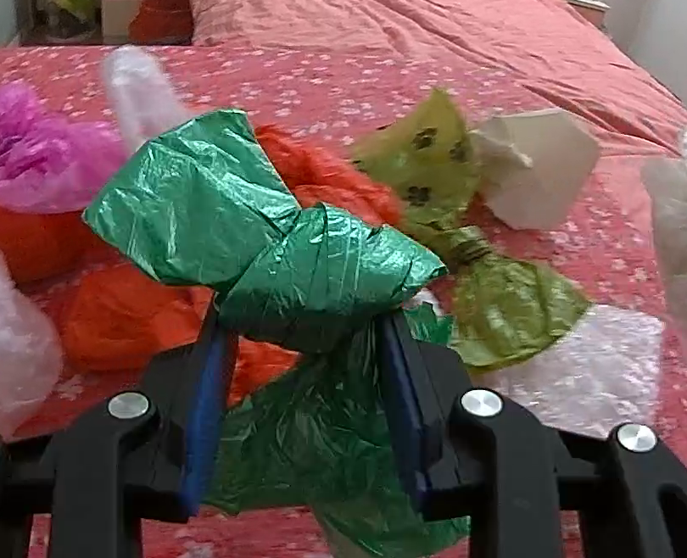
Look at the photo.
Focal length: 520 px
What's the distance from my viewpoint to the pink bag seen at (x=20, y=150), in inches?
8.5 inches

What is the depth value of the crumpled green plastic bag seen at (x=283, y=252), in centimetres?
10.3 centimetres

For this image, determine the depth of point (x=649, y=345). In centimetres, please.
24.8 centimetres

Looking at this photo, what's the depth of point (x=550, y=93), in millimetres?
1132 millimetres

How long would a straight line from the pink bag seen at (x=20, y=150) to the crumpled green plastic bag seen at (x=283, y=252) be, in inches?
7.5 inches

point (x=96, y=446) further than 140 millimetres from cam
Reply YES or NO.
NO

